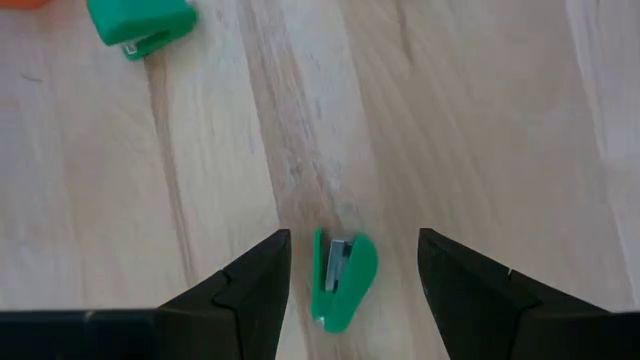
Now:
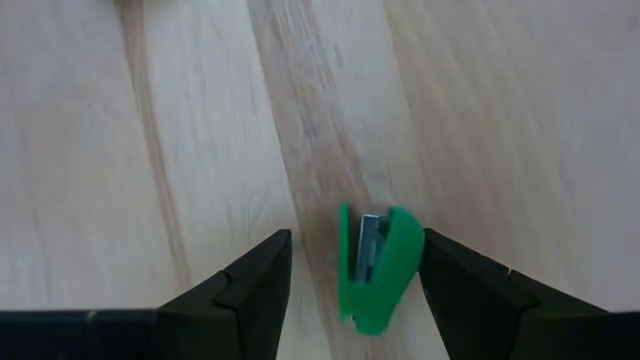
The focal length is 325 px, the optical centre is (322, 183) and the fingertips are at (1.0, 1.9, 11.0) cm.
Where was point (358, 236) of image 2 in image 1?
[328, 256]
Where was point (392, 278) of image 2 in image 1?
[353, 289]
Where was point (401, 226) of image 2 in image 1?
[360, 249]
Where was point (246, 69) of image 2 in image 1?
[246, 120]
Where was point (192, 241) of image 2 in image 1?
[200, 255]
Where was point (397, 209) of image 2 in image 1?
[359, 236]
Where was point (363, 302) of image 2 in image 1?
[331, 307]
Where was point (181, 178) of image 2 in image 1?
[192, 205]
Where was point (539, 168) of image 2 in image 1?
[476, 203]
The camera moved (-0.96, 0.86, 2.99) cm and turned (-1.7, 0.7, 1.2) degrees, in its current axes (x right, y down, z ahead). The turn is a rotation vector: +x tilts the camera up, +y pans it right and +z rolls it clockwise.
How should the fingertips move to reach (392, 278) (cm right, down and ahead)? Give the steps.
Same point in image 1: (353, 289)
Lens distortion: small
Without the rotation = (353, 289) rotated by (1.7, -0.7, -1.2) degrees = (351, 278)
Parallax in x = 351 − 392 = -41 px
Pixels from centre = 351 − 322 = 29 px
Depth = (focal length × move right − pixels from centre × move ahead) / parallax = (325 × (-0.96) − 29 × 2.99) / (-41) = (-312 − 86.71) / (-41) = -398.71 / (-41) = 9.7 cm
Right of the camera = (x − centre x) × depth / focal length = (392 − 322) × 9.7 / 325 = 2.1 cm
Down from the camera = (y − centre y) × depth / focal length = (278 − 183) × 9.7 / 325 = 2.8 cm
Offset = (right, down, depth) − fingertips = (2.1, 2.8, 9.7) − (1.0, 1.9, 11.0) = (1.1, 0.9, -1.3) cm
Between the fingers? yes
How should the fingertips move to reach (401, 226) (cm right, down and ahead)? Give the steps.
Same point in image 1: (360, 249)
Lens distortion: small
Without the rotation = (360, 249) rotated by (1.7, -0.7, -1.2) degrees = (357, 238)
Parallax in x = 357 − 401 = -44 px
Pixels from centre = 357 − 322 = 35 px
Depth = (focal length × move right − pixels from centre × move ahead) / parallax = (325 × (-0.96) − 35 × 2.99) / (-44) = (-312 − 104.65) / (-44) = -416.65 / (-44) = 9.5 cm
Right of the camera = (x − centre x) × depth / focal length = (401 − 322) × 9.5 / 325 = 2.3 cm
Down from the camera = (y − centre y) × depth / focal length = (226 − 183) × 9.5 / 325 = 1.3 cm
Offset = (right, down, depth) − fingertips = (2.3, 1.3, 9.5) − (1.0, 1.9, 11.0) = (1.3, -0.6, -1.5) cm
Between the fingers? maybe
